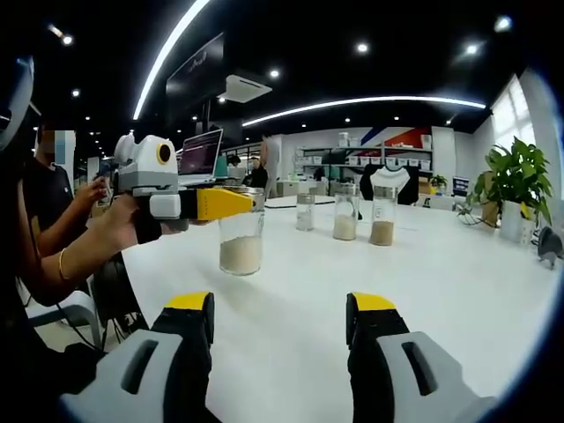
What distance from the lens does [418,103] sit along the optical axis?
9.789 feet

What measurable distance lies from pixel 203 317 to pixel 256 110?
5.350 m

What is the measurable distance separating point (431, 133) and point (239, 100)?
4.847 m

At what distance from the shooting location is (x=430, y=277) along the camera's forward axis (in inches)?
7.87

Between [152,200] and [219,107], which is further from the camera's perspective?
[219,107]

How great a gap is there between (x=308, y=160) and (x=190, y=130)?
3693 mm

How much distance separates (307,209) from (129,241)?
0.376 meters

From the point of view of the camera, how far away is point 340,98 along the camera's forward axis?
12.024ft

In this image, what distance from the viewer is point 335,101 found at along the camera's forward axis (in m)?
3.381

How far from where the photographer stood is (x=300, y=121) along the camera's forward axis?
5306 millimetres

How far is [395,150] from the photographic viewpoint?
4103 mm

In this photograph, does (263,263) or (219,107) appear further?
(219,107)

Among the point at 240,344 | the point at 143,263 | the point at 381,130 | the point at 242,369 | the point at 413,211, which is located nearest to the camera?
the point at 242,369

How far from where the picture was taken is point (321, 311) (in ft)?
0.561

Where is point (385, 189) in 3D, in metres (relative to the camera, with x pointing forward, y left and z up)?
(0.326, -0.210, 0.043)

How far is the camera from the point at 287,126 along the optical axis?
17.691 feet

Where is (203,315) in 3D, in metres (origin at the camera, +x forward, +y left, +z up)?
(0.079, 0.039, -0.053)

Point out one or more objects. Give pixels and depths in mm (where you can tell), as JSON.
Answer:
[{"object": "laptop", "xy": [199, 152], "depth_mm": 851}, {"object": "table", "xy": [441, 282]}]
